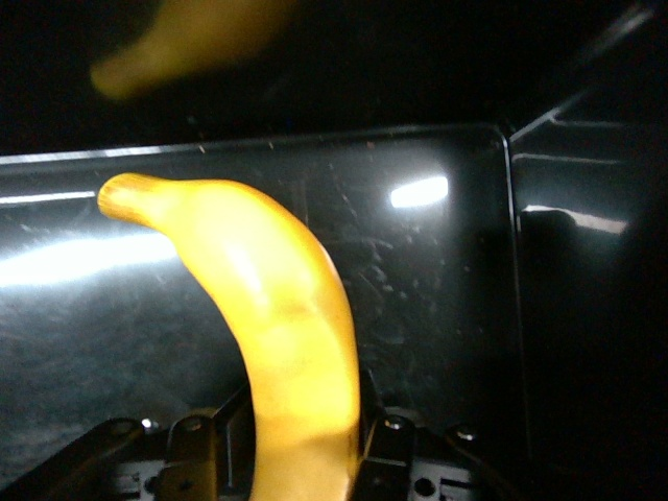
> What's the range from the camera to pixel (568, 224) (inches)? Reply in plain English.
It's 5.3 in away.
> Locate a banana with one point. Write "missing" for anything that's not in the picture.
(282, 344)
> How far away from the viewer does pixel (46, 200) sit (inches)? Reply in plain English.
About 6.0 in.
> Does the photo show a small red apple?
no
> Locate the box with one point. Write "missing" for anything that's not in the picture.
(437, 303)
